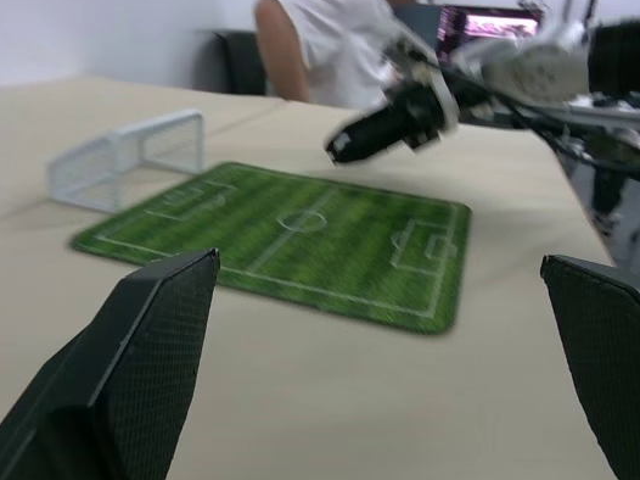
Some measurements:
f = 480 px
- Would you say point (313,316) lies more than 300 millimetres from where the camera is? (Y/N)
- N
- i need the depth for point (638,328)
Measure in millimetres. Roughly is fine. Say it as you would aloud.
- Sixty-seven millimetres
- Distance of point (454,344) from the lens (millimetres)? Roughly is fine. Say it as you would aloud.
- Two hundred twenty-five millimetres
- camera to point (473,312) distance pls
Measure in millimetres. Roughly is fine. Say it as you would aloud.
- Two hundred forty-eight millimetres
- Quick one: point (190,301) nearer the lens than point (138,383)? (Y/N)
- N
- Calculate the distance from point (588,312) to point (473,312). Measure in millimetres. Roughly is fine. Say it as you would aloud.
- One hundred seventy-two millimetres
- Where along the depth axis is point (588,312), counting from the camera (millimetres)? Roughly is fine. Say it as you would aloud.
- Eighty-one millimetres
